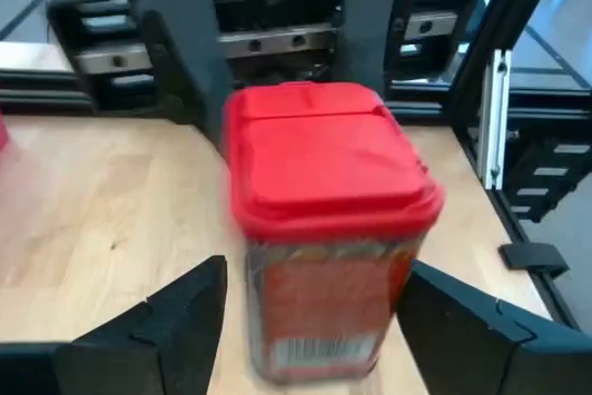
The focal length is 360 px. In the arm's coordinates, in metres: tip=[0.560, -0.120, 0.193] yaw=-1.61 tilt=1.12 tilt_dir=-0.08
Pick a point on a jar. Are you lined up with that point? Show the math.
Jar: pixel (325, 223)
Where the gripper would land, going straight down: (305, 266)
Error right in the image ~ -0.002 m
Error up in the image ~ -0.018 m, after correcting for the viewing angle (in raw pixels, the point is above the landing spot)
Image right, in the arm's axes = (cos(yaw), sin(yaw)) = (cos(-1.61), sin(-1.61)) = (-0.039, -0.999)
Image up, in the arm's axes = (-sin(yaw), cos(yaw)) = (0.999, -0.039)
Move = error right * image right + error up * image up = -0.002 * (-0.039, -0.999) + (-0.018) * (0.999, -0.039) = (-0.018, 0.003) m
Goal = tip + move = (0.560, -0.120) + (-0.018, 0.003) = (0.542, -0.117) m
Distance to move = sqrt((-0.018)**2 + 0.003**2) = 0.018 m
Lined up (within 0.02 m)? 0.018 < 0.02, so yes
